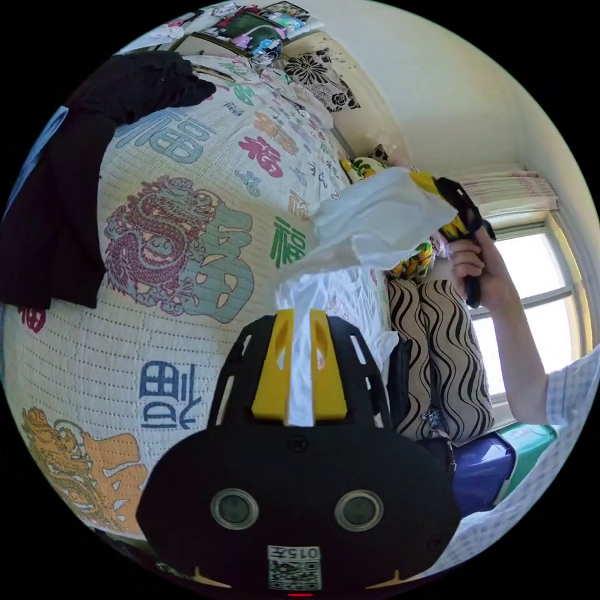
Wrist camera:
Can you tell how far the surface at (192, 212) is from the camera, in cm? Answer in JSON. -> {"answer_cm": 17.7}
Now find how far the surface at (182, 195) is from the surface at (290, 228). Use cm. Answer in JSON. -> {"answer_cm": 21.1}
Quick one: how much further out is the surface at (290, 228) than the surface at (203, 372), in cm? Answer in JSON. -> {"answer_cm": 16.7}
Of the two, the surface at (150, 302) and the surface at (363, 325), which is closest to the camera? Answer in JSON. -> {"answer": "surface at (150, 302)"}
The surface at (277, 151) and the surface at (182, 195): which one is nearer to the camera? Answer in JSON. -> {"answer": "surface at (182, 195)"}
Measure how far the surface at (203, 372) and the surface at (363, 325) are from each other. Use cm. Answer in JSON. -> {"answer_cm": 49.8}
how far between the surface at (277, 151) and the surface at (150, 302)
Use cm. Answer in JSON. -> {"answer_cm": 46.9}
